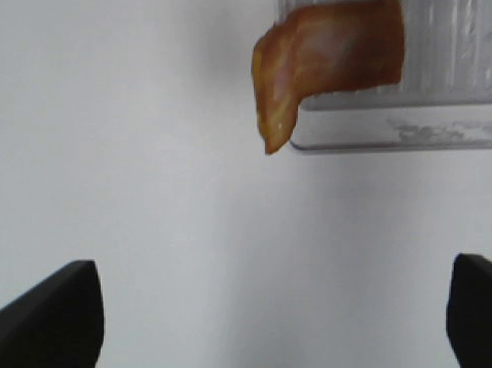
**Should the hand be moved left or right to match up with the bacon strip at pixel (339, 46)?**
right

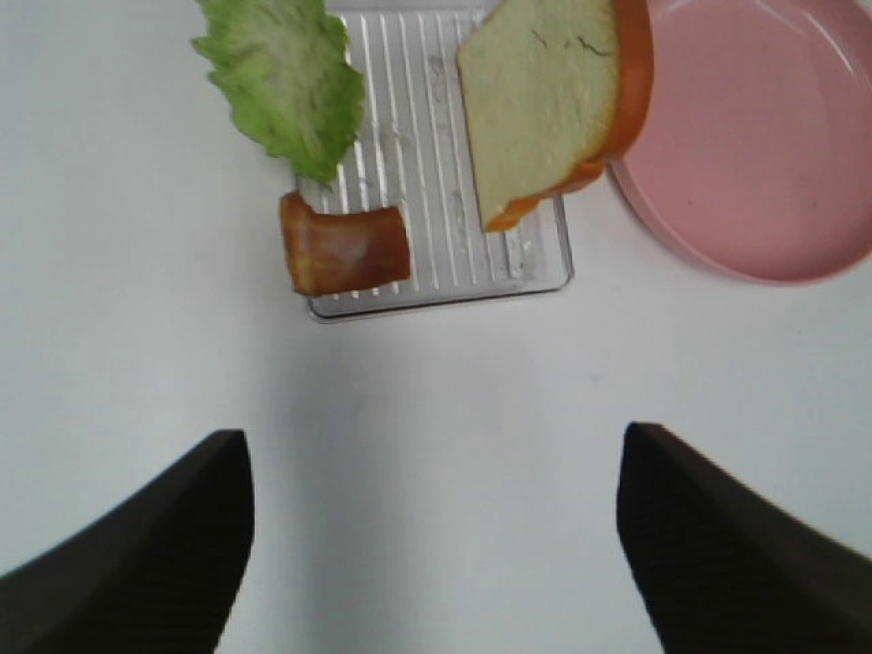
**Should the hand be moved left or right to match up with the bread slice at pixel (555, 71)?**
right

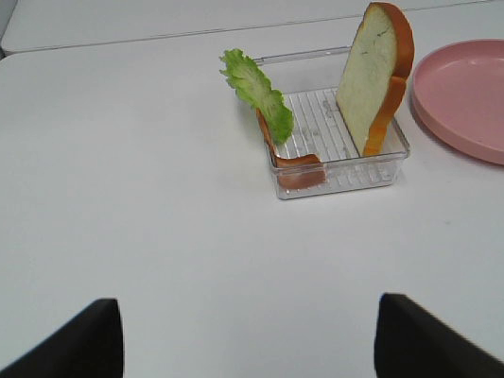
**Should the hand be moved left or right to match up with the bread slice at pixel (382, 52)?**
right

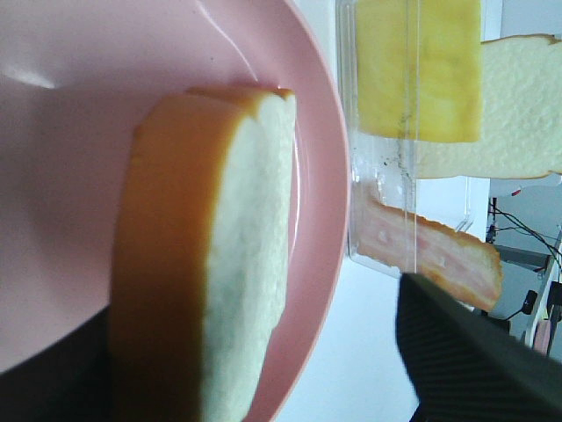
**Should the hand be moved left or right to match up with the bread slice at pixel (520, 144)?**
right

